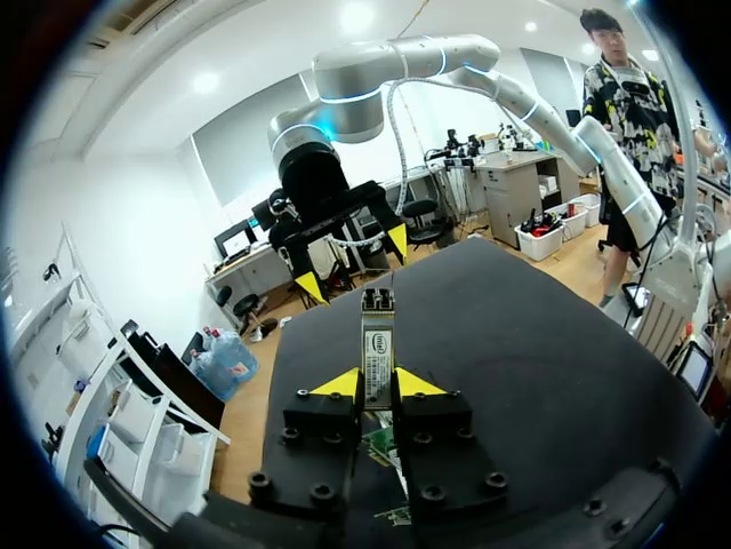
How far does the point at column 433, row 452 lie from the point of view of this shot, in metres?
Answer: 0.061 m
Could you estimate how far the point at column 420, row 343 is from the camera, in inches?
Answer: 17.6 in
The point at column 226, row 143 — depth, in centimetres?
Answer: 224.2 cm
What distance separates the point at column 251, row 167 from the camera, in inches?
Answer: 96.9 in
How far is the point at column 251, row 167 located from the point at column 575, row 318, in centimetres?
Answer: 322.0 cm
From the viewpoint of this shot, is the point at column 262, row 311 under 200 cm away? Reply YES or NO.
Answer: NO
